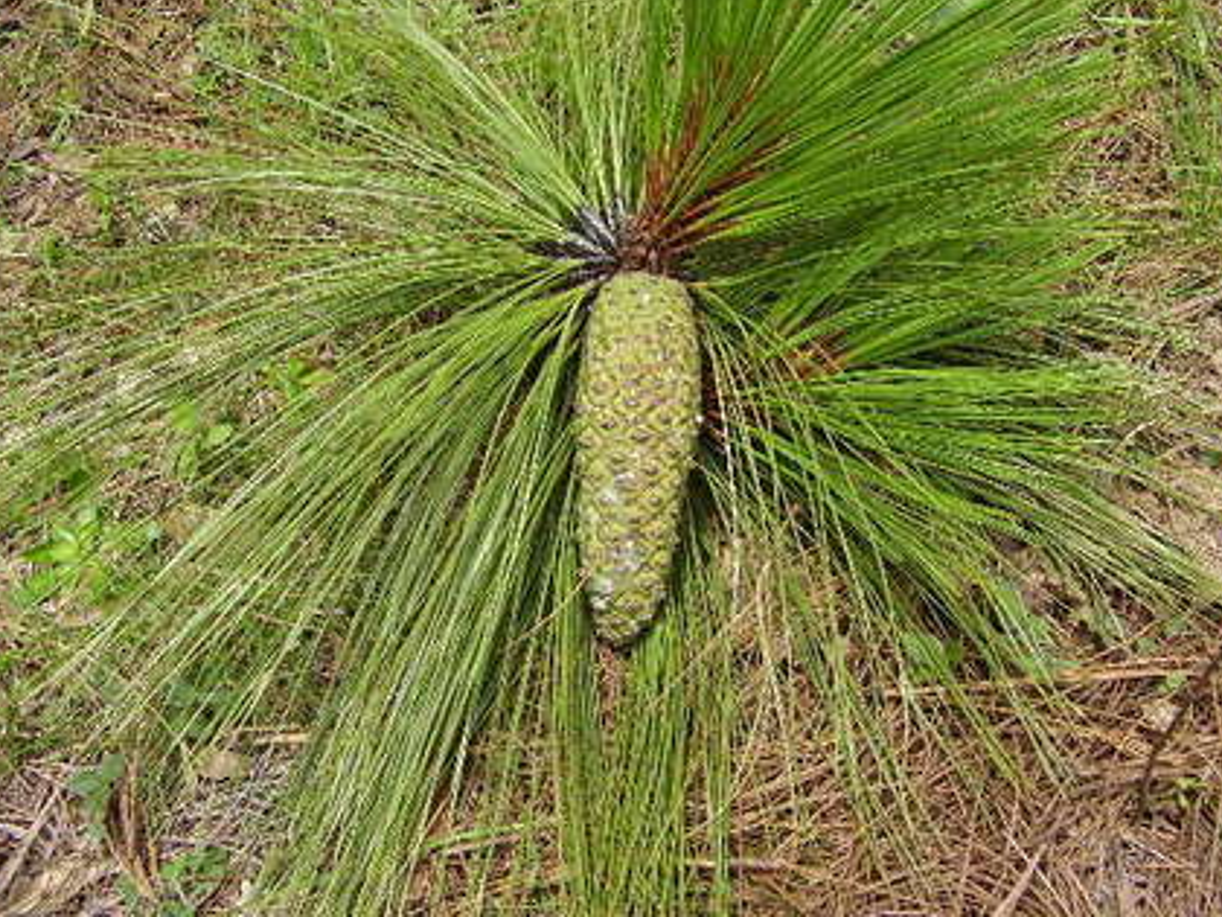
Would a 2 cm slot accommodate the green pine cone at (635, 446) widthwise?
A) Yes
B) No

B)

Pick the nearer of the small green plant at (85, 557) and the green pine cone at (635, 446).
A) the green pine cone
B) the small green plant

A)

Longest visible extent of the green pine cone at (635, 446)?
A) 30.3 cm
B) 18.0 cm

B)

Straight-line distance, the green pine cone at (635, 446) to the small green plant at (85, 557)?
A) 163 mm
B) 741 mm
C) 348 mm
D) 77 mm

C)

